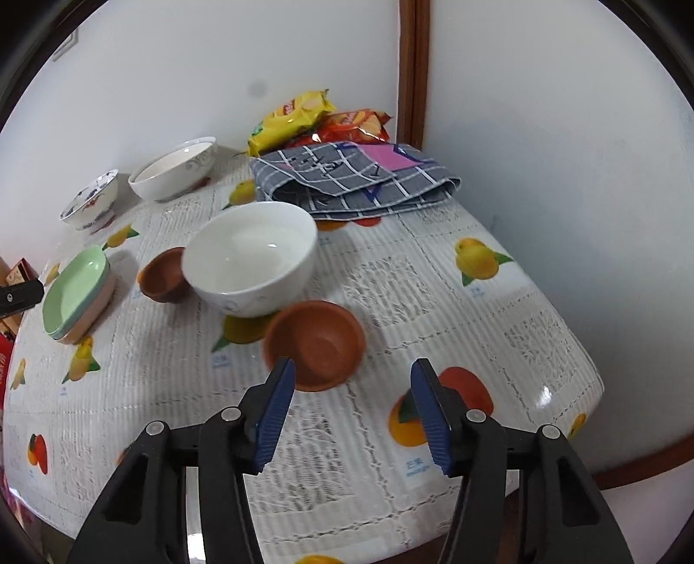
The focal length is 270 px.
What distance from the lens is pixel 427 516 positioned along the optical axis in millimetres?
128

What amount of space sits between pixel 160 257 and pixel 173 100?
42.5 cm

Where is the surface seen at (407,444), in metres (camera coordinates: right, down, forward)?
(0.039, 0.104, 0.164)

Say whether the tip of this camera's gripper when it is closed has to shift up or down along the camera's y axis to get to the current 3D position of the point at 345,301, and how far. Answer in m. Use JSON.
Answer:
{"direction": "up", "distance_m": 0.032}

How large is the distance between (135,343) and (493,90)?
62.5cm

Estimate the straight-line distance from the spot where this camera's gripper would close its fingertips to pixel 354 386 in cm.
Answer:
7.0

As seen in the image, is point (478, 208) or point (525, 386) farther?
point (478, 208)

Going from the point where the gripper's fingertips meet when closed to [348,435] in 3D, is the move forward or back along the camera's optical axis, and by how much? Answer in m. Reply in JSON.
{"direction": "forward", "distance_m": 0.040}

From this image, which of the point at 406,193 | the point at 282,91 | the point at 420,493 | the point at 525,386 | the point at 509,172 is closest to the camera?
the point at 420,493

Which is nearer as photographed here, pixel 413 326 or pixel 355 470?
pixel 355 470

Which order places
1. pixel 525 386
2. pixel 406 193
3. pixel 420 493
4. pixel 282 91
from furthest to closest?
pixel 282 91, pixel 406 193, pixel 525 386, pixel 420 493

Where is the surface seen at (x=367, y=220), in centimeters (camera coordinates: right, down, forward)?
(1.8, -9.2, 31.7)

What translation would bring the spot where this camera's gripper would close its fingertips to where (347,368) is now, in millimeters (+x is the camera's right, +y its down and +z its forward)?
(-5, 13, 48)

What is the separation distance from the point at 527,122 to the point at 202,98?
619 mm

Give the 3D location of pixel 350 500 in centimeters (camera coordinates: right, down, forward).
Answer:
(-0.1, 13.5, 13.9)

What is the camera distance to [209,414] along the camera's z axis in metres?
0.172

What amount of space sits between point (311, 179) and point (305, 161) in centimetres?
5.7

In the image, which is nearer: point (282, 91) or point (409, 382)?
point (409, 382)

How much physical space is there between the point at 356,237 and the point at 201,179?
13.35 inches

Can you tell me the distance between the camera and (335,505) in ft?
0.448

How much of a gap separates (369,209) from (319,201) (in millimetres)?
61

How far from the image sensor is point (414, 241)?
294 millimetres

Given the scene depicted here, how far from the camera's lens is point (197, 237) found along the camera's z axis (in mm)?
218

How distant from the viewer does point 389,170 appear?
13.41 inches

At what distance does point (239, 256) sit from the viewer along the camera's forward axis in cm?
25.4

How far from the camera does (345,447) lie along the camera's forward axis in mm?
163

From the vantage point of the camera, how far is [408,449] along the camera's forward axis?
0.161 meters
